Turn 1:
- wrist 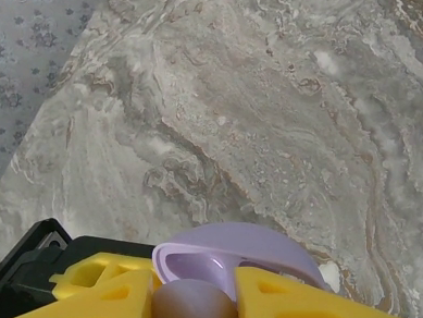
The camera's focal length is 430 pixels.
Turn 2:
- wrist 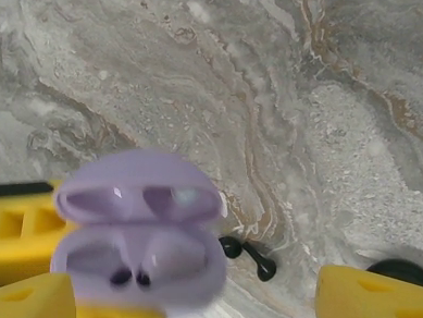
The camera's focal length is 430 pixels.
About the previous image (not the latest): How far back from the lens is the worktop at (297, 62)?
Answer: The worktop at (297, 62) sits about 39.5 centimetres away.
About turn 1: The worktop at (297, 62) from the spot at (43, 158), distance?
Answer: About 39.5 centimetres, straight-line.
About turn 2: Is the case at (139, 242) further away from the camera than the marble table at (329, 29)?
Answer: no
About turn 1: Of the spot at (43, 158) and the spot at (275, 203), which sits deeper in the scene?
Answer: The farther one is the spot at (43, 158).
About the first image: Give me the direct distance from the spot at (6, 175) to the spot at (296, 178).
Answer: My estimate is 49.4 centimetres.
